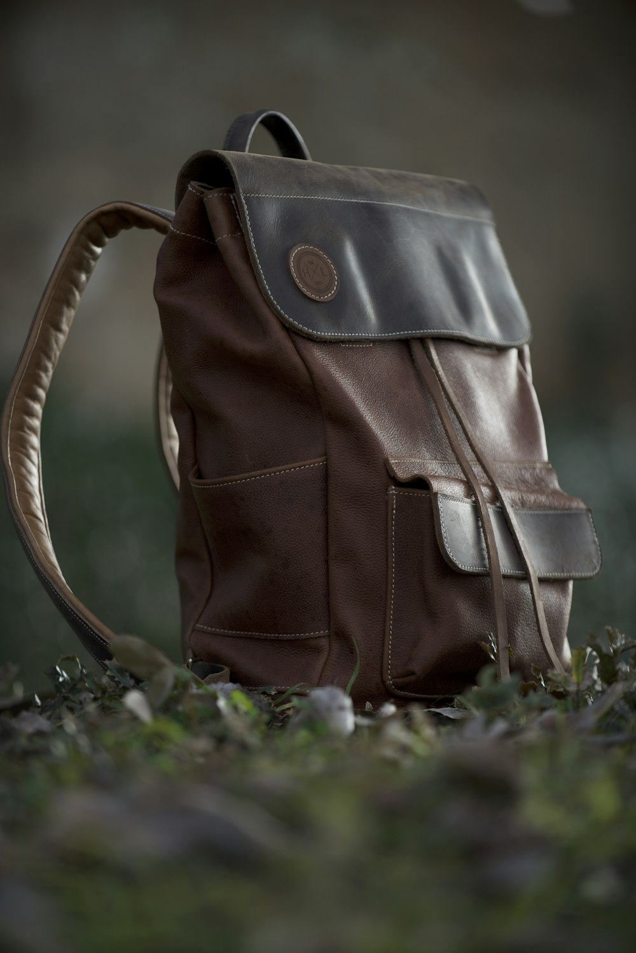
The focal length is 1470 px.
The direct distance between the front pocket at x=463, y=586 and the drawstring cord at x=492, y=553 works out to 31 mm.
From the image, the width of the front pocket at x=463, y=586 is estimated at 165 mm.
Going straight from the side pocket at x=264, y=569 to the backpack flap at x=373, y=252 covers 244 mm.
The distance from the camera to the backpack flap at x=373, y=252 comes out to 1071 mm.
